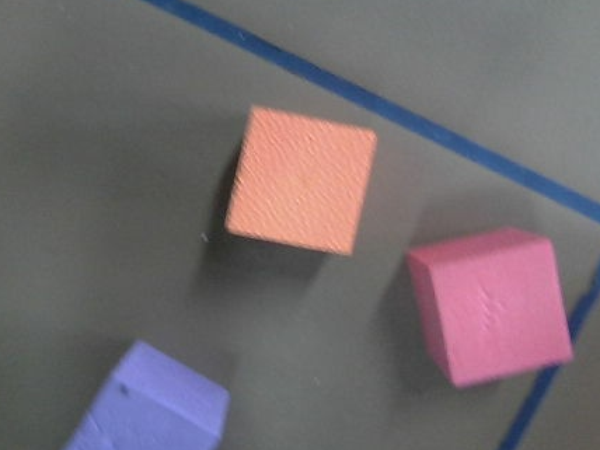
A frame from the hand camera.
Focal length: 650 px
[request] Please tell me the depth of the surface at (473, 129) as seen from the camera. A rough figure will do. Tell me briefly.
[reply] 337 mm.
[request] Work out how far the surface at (337, 335) is from the camera's viewpoint. A rough figure will do. Tell me briefly.
[reply] The depth is 349 mm.
[request] how far away is the surface at (485, 135) from the camera in this shot
A rough figure will do. Tell me briefly.
[reply] Somewhere near 337 mm.
[request] what's the real distance the surface at (196, 226) to the surface at (363, 414)
A rough figure will do. Tell me briefly.
[reply] They're about 135 mm apart.
[request] What is the depth value of the surface at (196, 226)? A rough figure will do. Tell me briefly.
[reply] Roughly 339 mm from the viewpoint.
[request] Compute the norm of the vector from the surface at (485, 135) to the surface at (77, 307). A rough figure will do. Tell me briefly.
[reply] I get 232 mm.
